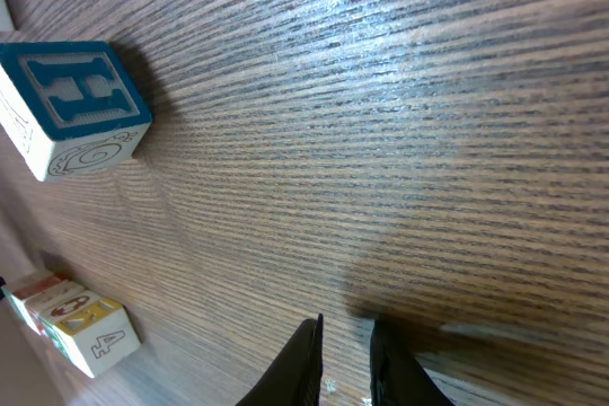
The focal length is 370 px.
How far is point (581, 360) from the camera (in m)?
0.07
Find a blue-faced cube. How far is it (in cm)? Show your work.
Location: (67, 105)
Edge pixels: (70, 42), (72, 174)
Size in the image = √((72 − 70)² + (174 − 42)²) = 132 px
Real size ≈ 4.0 cm
Distance from the camera = focal length × real size / size in the image = 370 × 4.0 / 132 = 11.2 cm
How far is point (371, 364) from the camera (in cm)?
9.4
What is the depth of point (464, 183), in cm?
6.8
